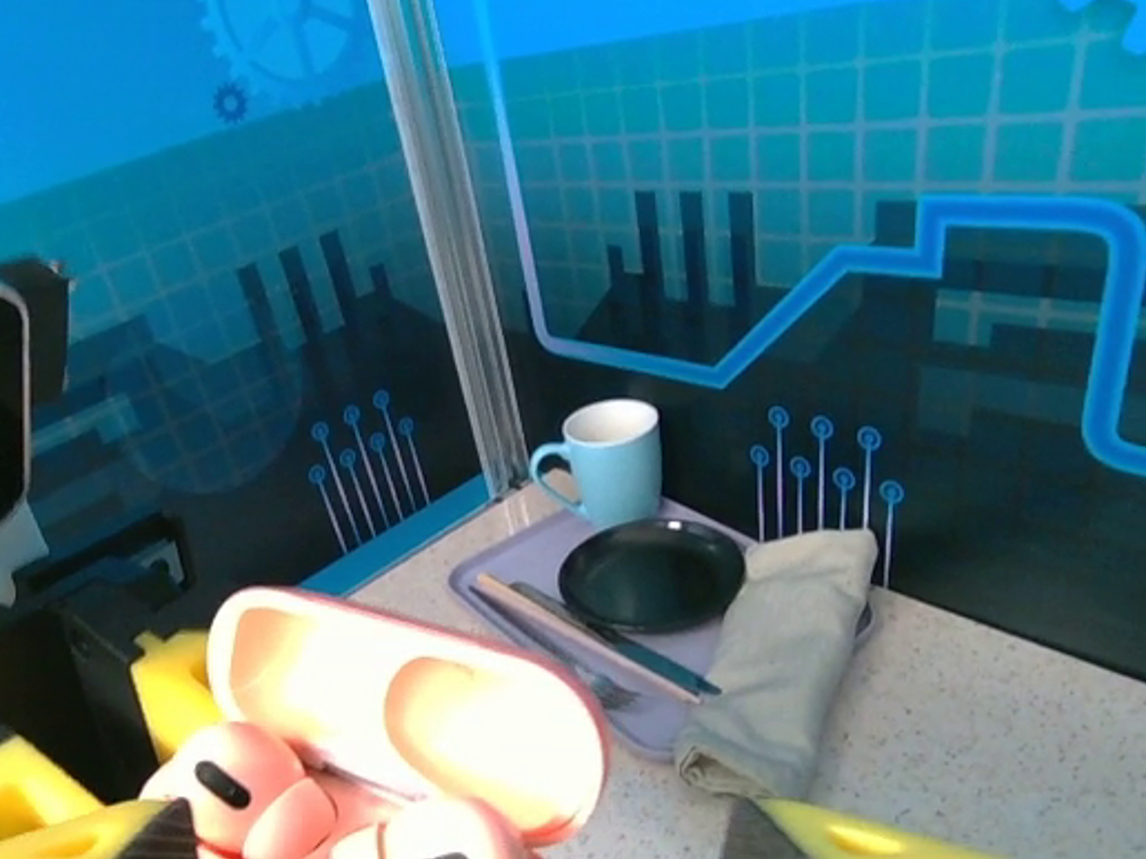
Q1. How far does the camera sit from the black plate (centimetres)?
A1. 72.5 cm

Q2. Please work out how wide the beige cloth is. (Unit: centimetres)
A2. 8.7 cm

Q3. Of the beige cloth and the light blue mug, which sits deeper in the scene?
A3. The light blue mug

